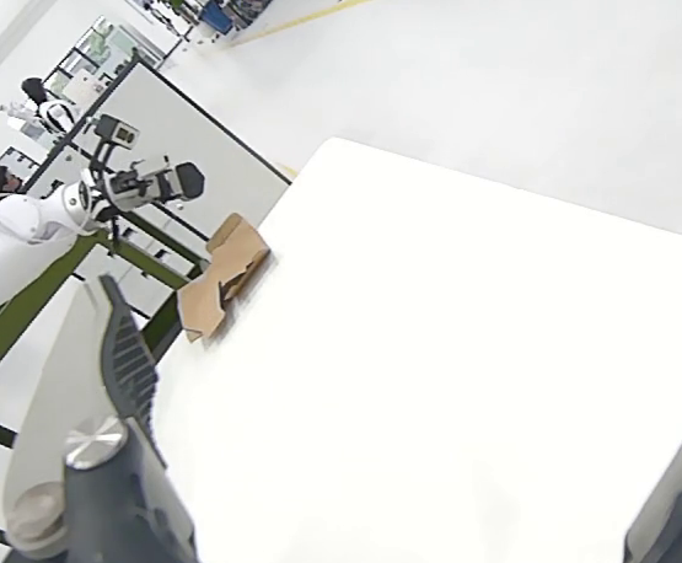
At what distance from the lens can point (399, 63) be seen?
2.65 m

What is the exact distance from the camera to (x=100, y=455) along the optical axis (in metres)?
0.08

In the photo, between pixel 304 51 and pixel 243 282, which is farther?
pixel 304 51

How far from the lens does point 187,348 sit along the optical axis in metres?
0.88

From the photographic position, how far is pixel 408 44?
272.2 centimetres

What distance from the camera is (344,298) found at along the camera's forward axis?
0.61 meters

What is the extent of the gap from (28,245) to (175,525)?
0.87 m

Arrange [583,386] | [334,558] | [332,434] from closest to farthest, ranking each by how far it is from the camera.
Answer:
1. [583,386]
2. [334,558]
3. [332,434]

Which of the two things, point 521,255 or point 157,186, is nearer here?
point 521,255

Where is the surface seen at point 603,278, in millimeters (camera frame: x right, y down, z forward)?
(169, -3, 359)

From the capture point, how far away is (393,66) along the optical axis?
2697 mm

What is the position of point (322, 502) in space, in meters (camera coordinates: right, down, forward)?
(-0.013, 0.167, 0.472)

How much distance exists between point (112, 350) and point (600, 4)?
79.11 inches

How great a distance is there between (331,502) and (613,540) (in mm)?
237

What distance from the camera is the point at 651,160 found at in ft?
3.93

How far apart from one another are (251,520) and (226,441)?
0.12 metres

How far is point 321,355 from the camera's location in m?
0.59

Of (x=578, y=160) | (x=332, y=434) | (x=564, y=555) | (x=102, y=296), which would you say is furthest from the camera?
(x=578, y=160)

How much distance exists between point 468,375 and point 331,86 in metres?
3.03

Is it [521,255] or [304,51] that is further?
[304,51]

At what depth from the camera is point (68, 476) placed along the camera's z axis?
8.3 cm

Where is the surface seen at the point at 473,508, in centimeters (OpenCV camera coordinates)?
(7.9, 13.5, 35.4)

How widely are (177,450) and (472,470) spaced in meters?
0.45
